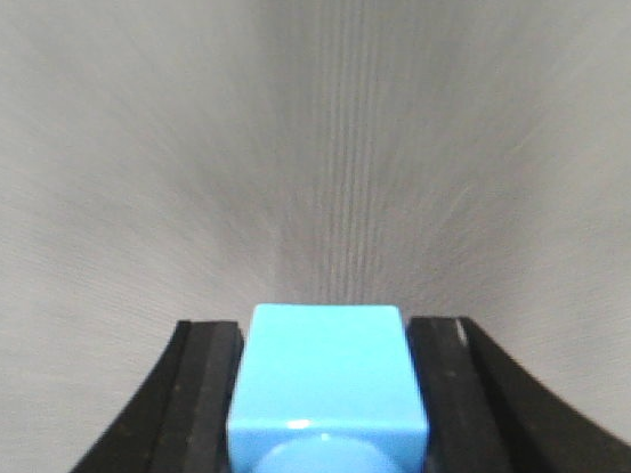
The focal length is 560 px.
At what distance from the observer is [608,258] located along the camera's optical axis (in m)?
0.175

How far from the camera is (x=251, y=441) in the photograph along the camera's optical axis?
0.082m

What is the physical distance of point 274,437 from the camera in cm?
8.2

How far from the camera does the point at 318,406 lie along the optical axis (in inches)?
3.31

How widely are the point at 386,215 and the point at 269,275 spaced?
0.041 meters

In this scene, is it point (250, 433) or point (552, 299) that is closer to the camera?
point (250, 433)

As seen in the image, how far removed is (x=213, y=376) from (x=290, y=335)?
0.014m

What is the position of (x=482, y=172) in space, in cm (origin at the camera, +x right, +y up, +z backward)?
(5.1, 2.0, -17.2)

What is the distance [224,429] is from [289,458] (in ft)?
0.036

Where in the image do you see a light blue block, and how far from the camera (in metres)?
(329, 388), 0.088 metres

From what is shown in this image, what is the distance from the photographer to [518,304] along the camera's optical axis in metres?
0.179

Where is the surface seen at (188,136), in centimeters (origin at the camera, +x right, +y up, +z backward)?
(-3.8, 3.0, -17.0)

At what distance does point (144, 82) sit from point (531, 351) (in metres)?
0.146

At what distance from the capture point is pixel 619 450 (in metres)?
0.072

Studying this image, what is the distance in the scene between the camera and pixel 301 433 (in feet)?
0.268

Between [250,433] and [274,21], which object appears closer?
[250,433]

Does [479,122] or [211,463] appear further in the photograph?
[479,122]

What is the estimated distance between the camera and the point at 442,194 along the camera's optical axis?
174mm
